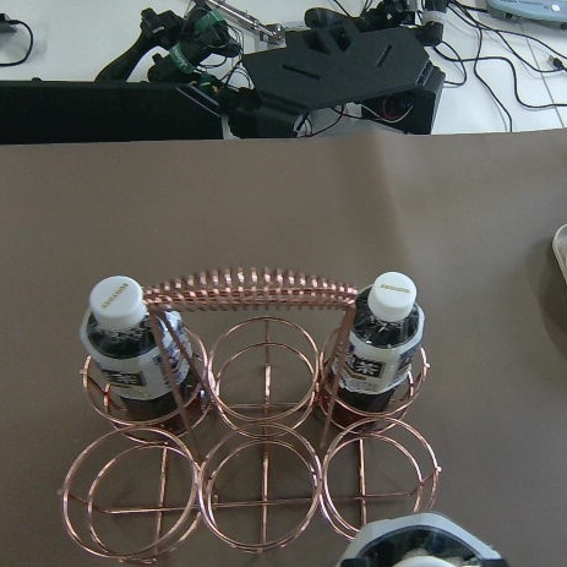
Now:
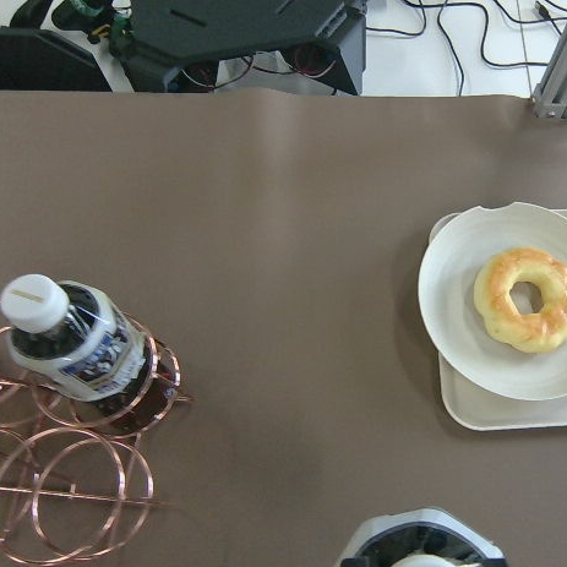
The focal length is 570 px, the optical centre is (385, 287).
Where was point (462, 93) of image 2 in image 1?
[514, 130]
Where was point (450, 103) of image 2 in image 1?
[531, 136]
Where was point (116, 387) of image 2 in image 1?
[402, 376]
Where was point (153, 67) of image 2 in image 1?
[281, 116]
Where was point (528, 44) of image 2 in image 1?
[551, 89]
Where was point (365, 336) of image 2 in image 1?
[523, 330]
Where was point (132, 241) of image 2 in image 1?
[302, 268]
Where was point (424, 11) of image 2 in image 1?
[462, 64]
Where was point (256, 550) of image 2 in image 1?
[489, 521]
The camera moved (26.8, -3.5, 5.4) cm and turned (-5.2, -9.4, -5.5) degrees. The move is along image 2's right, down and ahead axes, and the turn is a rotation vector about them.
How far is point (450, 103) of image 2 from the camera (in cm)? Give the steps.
In image 1: (531, 136)
Lens distortion: small
Without the rotation = (531, 136) rotated by (5.2, 9.4, 5.5) degrees = (660, 89)
Shift in x = 660 - 450 = 210 px
Pixels from centre = 660 - 385 = 275 px
Depth = (focal length * move right - pixels from centre * move ahead) / shift = (570 * 26.8 - 275 * 5.4) / 210 = (15276 - 1485) / 210 = 13791 / 210 = 65.7 cm
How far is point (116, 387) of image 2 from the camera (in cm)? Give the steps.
In image 1: (402, 376)
Lens distortion: small
Without the rotation = (402, 376) rotated by (5.2, 9.4, 5.5) degrees = (490, 330)
Shift in x = 490 - 116 = 374 px
Pixels from centre = 490 - 385 = 105 px
Depth = (focal length * move right - pixels from centre * move ahead) / shift = (570 * 26.8 - 105 * 5.4) / 374 = (15276 - 567) / 374 = 14709 / 374 = 39.3 cm
